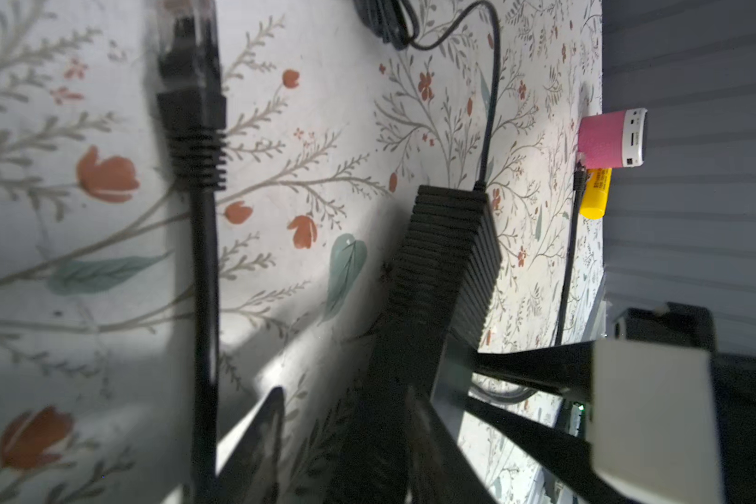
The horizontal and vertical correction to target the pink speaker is 310 millimetres to the right and 18 millimetres up.
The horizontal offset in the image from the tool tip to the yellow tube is 318 millimetres to the right.
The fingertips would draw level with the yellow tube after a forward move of 296 millimetres.
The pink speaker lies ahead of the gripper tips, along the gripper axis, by 299 millimetres.
